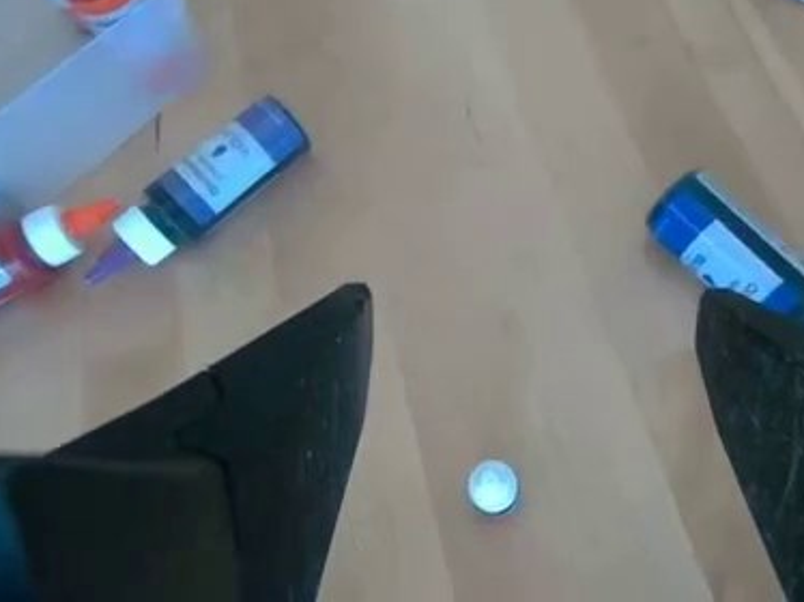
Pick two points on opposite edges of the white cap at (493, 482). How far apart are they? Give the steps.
True span: about 1.8 cm
Opposite edges: (493, 461), (493, 514)
Apparent span = 514 - 461 = 53 px
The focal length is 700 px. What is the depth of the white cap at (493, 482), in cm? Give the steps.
Distance from the camera = focal length * true span / apparent span = 700 * 1.8 / 53 = 23.8 cm
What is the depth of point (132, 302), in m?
0.335
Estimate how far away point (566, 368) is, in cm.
30.2
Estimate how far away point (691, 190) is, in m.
0.300
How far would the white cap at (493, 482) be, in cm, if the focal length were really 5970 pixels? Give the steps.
Distance from the camera = focal length * true span / apparent span = 5970 * 1.8 / 53 = 202.8 cm
